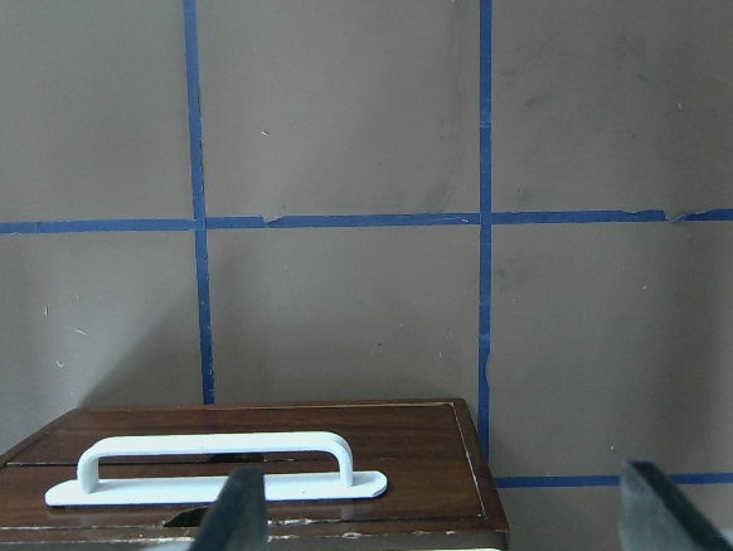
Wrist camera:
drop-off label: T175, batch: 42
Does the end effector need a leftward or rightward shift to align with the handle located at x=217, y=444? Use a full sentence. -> Relative to the end effector, the handle located at x=217, y=444 falls on the left.
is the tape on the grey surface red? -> no, the tape is blue.
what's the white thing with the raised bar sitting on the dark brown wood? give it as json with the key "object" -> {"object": "handle"}
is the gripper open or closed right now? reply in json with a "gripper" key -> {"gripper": "open"}
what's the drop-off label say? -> the drop-off label is T175.
